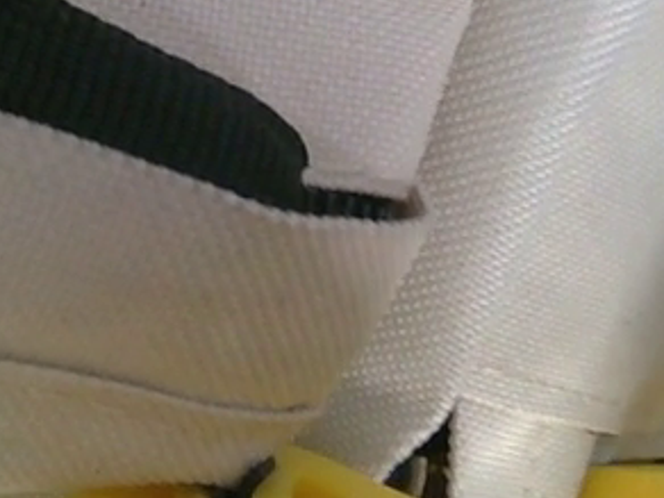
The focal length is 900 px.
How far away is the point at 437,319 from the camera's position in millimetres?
91

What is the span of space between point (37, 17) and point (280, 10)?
0.02 m

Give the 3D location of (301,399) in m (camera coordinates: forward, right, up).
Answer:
(0.081, -0.003, -0.013)

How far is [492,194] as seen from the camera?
0.10 m

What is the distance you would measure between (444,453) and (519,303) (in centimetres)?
1.8

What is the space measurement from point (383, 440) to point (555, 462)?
0.03m

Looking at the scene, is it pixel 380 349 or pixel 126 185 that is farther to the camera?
pixel 380 349

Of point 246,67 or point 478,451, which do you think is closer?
point 246,67

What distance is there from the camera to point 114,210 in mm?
67

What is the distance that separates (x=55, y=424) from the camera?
73 millimetres

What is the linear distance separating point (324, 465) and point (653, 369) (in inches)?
2.06

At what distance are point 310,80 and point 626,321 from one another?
54 mm

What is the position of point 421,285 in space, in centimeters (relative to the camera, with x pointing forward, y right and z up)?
(9.0, 0.8, -0.3)

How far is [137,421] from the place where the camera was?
7.5 centimetres

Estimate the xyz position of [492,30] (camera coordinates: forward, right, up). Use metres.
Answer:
(0.091, 0.016, 0.022)

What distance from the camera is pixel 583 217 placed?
0.10 metres

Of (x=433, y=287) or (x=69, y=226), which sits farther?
(x=433, y=287)

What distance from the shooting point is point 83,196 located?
65 mm

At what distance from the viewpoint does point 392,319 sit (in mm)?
90

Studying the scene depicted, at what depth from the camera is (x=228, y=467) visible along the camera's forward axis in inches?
3.17
